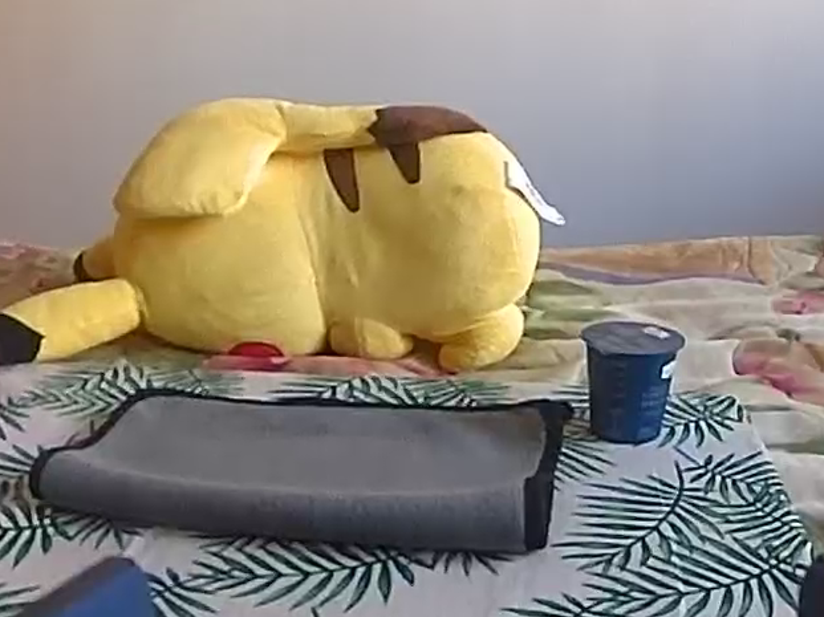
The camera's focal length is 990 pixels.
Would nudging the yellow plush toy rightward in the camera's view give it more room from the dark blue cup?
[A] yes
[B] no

[B] no

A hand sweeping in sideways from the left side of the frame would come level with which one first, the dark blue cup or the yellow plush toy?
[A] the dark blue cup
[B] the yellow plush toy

[B] the yellow plush toy

